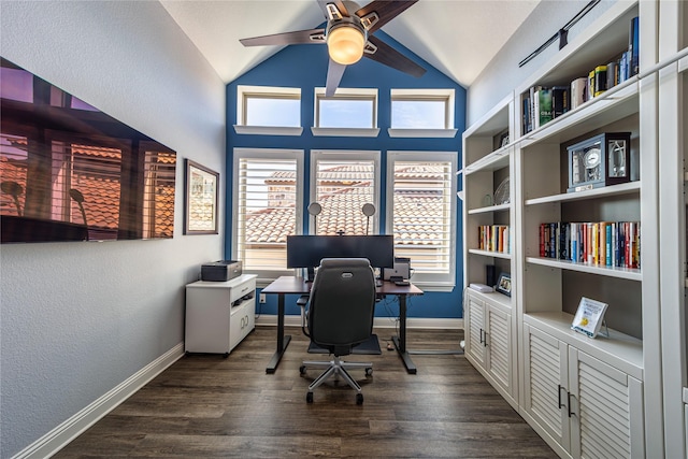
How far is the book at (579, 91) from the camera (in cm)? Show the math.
Edges: (578, 78), (578, 106)
Actual span ≈ 16.1 cm
Apparent span = 106 − 78 = 28 px
Focal length ≈ 260 px
Distance = focal length × actual span ÷ apparent span = 260 × 16.1 ÷ 28 = 149.5 cm
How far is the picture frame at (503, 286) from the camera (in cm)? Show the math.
Edges: (504, 272), (504, 295)
Actual span ≈ 19.9 cm
Apparent span = 295 − 272 = 23 px
Distance = focal length × actual span ÷ apparent span = 260 × 19.9 ÷ 23 = 225.0 cm
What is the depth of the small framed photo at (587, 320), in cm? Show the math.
Edges: (595, 300), (583, 334)
Actual span ≈ 19.9 cm
Apparent span = √((595 − 583)² + (334 − 300)²) = 36 px
Distance = focal length × actual span ÷ apparent span = 260 × 19.9 ÷ 36 = 143.7 cm
